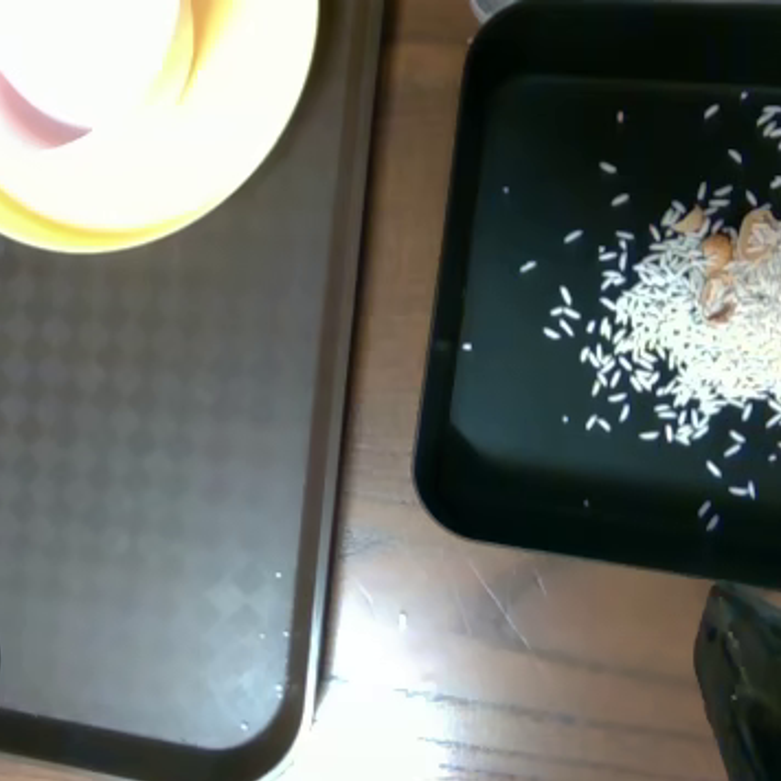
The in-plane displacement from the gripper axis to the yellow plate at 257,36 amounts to 31 millimetres to the left and 83 millimetres up.
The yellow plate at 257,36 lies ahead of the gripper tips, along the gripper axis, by 244 millimetres.
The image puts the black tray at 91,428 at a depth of 311 millimetres.
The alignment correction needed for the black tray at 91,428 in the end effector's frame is 107 millimetres to the left and 73 millimetres down.
